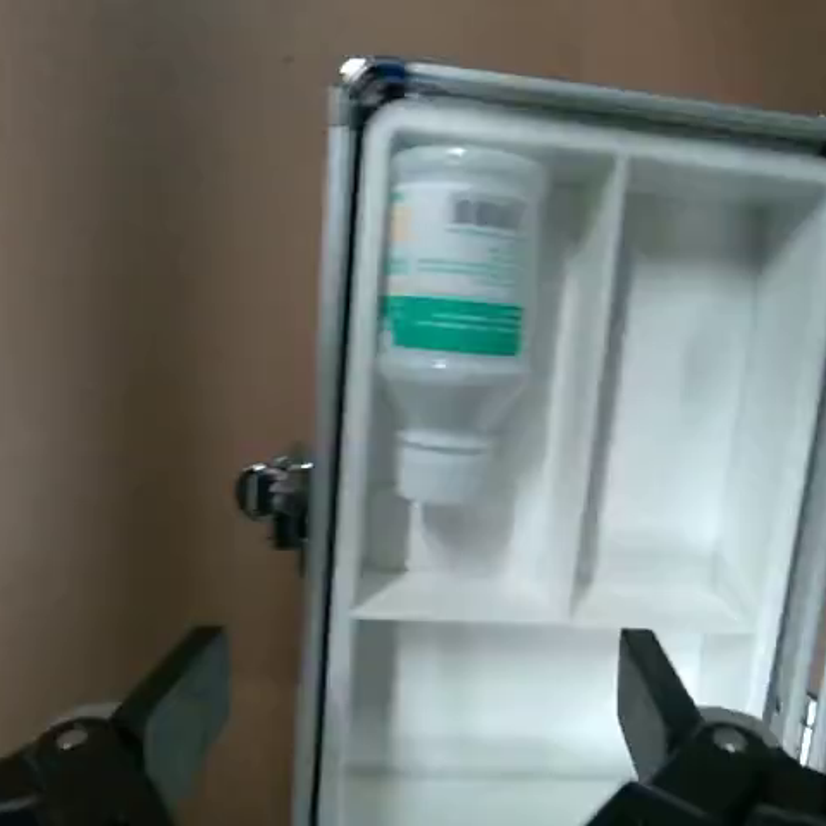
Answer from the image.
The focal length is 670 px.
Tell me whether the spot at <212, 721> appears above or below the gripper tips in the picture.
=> below
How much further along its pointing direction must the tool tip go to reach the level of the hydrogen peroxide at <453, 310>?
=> 1.3 in
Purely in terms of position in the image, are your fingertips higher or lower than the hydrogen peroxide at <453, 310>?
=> lower
